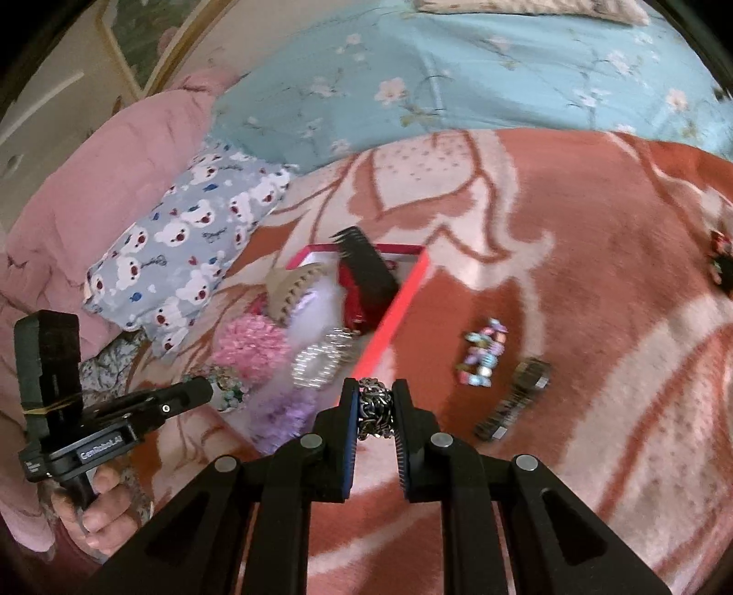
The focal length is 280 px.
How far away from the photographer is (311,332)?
33.7 centimetres

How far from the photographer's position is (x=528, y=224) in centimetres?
30.4

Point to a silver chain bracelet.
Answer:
[376,408]

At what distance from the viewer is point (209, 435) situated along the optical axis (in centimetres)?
26.0

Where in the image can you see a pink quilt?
[92, 183]

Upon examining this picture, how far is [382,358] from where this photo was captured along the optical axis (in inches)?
10.91

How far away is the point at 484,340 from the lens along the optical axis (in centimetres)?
25.0

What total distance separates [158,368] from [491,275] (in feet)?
2.057

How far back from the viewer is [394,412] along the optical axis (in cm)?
10.5

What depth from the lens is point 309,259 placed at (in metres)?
0.437

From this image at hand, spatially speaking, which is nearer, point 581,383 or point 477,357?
point 581,383

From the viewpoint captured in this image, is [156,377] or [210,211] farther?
[210,211]

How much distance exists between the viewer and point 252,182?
0.570 meters

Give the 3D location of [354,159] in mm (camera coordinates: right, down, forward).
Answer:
(-36, -316, 518)

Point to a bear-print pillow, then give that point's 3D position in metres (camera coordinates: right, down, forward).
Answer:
(193, 238), at (-0.366, -0.152, 0.479)

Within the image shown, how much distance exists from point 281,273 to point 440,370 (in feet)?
0.807

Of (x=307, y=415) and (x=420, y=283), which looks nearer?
(x=307, y=415)

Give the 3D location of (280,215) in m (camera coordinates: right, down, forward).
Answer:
(-0.211, -0.225, 0.601)

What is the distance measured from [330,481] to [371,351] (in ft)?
0.621

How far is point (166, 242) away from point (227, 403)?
0.379 metres
